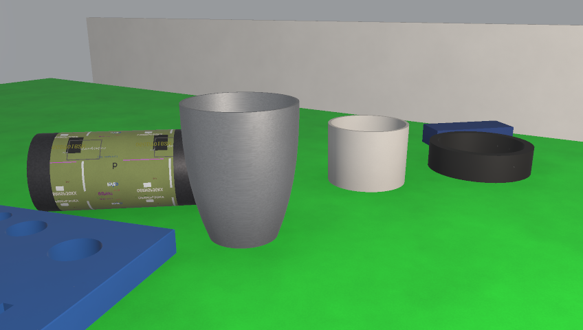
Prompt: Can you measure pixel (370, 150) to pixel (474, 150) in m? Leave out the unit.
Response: 0.163

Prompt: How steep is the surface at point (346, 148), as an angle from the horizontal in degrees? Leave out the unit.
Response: 89

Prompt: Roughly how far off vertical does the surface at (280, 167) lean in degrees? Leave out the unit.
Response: 5

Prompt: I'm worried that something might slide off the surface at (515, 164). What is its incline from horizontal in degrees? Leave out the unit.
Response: 90

